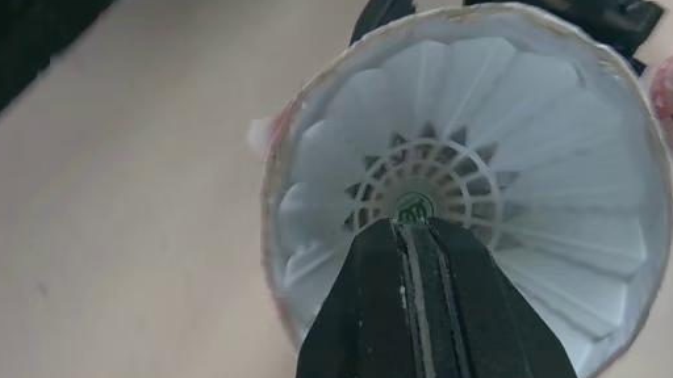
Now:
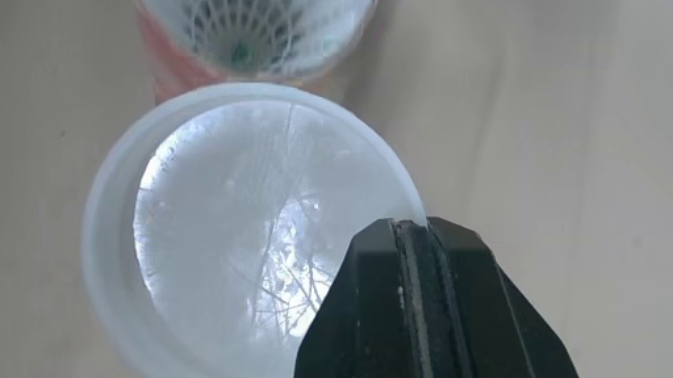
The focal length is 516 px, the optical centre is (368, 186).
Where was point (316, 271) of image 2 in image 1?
out of view
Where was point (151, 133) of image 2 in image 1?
moved
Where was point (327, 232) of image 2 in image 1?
out of view
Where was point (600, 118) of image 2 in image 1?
out of view
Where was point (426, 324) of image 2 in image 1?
on the gripper
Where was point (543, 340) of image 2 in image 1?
on the gripper
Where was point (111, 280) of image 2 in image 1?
moved
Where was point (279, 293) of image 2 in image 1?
out of view
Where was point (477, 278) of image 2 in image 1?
on the gripper
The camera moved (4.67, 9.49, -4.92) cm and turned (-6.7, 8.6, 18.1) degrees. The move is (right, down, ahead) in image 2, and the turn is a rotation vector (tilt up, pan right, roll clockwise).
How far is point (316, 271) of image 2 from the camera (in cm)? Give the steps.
Match in image 1: out of view, so can't triangulate
Estimated depth ≈ 11.4 cm
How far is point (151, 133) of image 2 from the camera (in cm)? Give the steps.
Match in image 1: it moved, so can't triangulate
Estimated depth ≈ 10.4 cm
